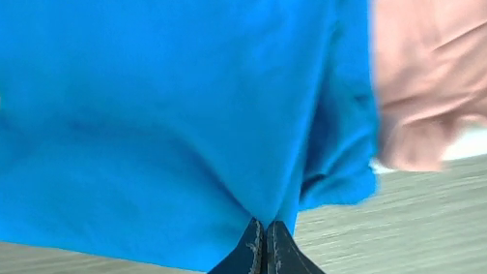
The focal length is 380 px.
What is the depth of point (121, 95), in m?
0.20
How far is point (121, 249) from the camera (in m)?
0.20
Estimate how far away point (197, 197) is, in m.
0.19
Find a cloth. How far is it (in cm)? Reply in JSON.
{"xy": [184, 82], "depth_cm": 19.5}
